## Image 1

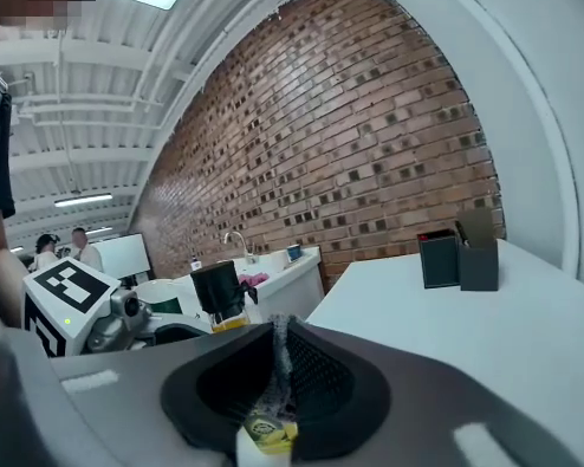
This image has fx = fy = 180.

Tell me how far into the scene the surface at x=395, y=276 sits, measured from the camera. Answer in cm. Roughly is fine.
Approx. 48 cm.
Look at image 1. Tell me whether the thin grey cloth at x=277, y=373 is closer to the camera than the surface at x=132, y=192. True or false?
True.
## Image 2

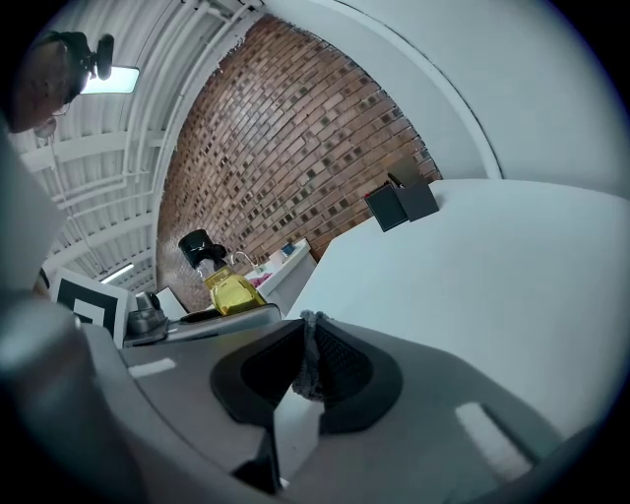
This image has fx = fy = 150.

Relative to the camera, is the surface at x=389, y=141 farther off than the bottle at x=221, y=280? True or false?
True.
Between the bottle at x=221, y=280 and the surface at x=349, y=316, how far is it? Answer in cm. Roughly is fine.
Approx. 18 cm.
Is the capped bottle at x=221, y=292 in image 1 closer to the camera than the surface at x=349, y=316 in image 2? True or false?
True.
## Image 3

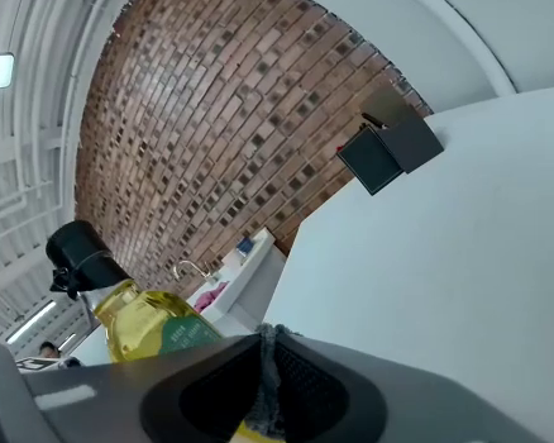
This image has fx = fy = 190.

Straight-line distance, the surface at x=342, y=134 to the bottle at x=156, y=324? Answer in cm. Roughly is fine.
Approx. 75 cm.
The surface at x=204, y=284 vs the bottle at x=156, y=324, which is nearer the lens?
The bottle at x=156, y=324.
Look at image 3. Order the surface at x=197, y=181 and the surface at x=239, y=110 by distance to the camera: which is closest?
The surface at x=239, y=110.
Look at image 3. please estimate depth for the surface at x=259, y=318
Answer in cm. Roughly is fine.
Approx. 57 cm.
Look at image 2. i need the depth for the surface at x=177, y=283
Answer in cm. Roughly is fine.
Approx. 239 cm.
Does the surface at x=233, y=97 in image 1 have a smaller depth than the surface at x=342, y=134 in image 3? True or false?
False.
